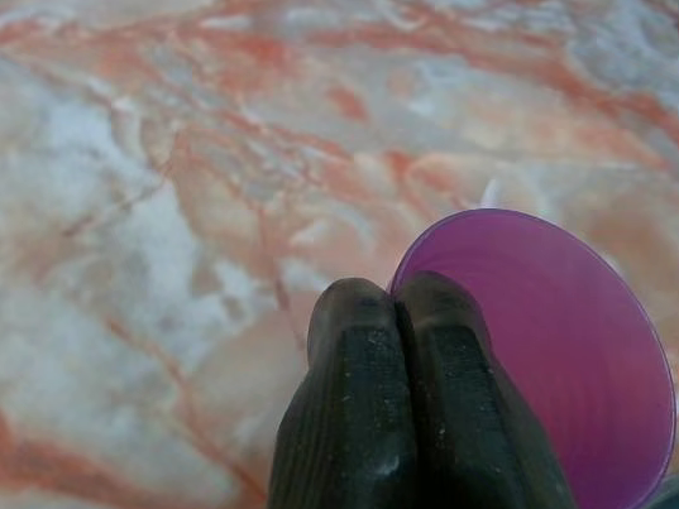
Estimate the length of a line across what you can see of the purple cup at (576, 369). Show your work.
True size ≈ 7.9 cm
Edge pixels: (449, 216), (663, 473)
Size in pixels = √((663 − 449)² + (473 − 216)²) = 334 px
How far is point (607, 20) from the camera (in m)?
0.467
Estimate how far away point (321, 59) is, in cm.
29.7
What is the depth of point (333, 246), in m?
0.225
